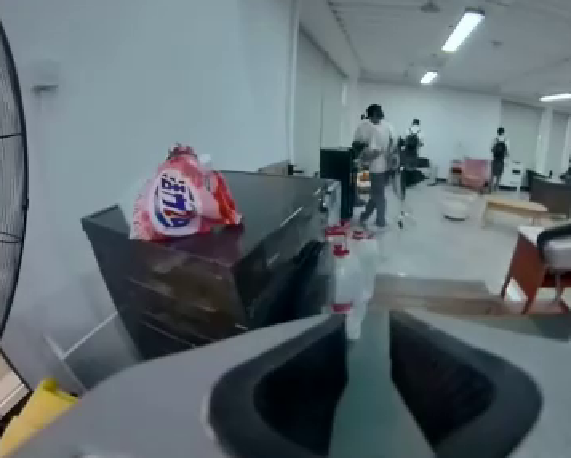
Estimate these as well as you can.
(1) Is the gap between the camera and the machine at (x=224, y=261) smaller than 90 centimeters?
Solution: yes
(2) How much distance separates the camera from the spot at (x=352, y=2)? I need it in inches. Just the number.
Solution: 77.9
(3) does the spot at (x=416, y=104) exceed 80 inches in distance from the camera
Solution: yes
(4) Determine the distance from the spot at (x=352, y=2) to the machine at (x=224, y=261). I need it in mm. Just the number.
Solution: 3153
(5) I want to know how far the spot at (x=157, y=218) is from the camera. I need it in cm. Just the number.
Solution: 43.8
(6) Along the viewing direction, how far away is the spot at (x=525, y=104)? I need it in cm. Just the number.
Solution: 292.3
